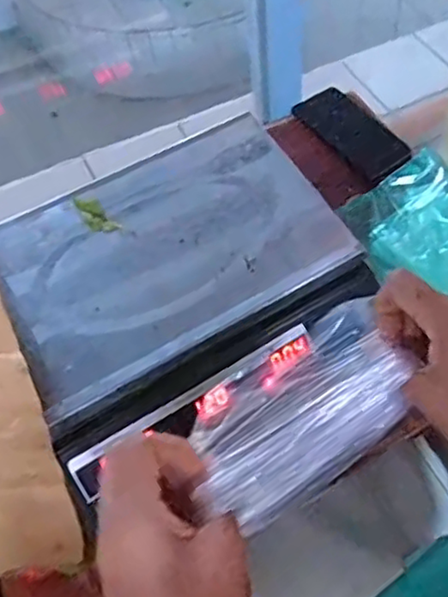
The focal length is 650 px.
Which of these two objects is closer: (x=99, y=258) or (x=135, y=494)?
(x=135, y=494)

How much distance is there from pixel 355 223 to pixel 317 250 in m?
0.17

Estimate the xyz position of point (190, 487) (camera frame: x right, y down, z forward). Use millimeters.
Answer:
(-17, 100, 364)

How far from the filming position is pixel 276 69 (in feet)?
2.69

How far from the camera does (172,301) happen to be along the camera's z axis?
0.61 meters

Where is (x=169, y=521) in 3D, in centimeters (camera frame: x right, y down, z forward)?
(-2.6, 11.2, 34.7)

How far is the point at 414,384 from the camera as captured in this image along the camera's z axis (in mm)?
373

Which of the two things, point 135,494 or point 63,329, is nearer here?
point 135,494

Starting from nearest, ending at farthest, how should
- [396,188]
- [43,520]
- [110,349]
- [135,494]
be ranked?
[135,494]
[43,520]
[110,349]
[396,188]

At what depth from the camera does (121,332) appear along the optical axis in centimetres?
60.0

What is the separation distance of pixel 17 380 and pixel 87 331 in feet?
0.31

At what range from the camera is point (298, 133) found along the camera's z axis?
2.769ft

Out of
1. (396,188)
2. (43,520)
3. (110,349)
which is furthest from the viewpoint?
(396,188)

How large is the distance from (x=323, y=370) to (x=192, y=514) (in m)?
0.11

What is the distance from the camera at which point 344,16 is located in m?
2.11

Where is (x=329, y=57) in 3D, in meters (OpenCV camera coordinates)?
(0.378, -0.870, 2.243)

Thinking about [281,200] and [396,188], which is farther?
[396,188]

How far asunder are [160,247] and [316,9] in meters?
1.88

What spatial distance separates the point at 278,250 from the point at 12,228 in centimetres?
27.7

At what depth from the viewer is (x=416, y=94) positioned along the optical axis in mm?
1256

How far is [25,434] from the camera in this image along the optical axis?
0.49 metres

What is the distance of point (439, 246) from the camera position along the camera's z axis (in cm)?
69.4

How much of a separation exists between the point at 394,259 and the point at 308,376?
351 mm
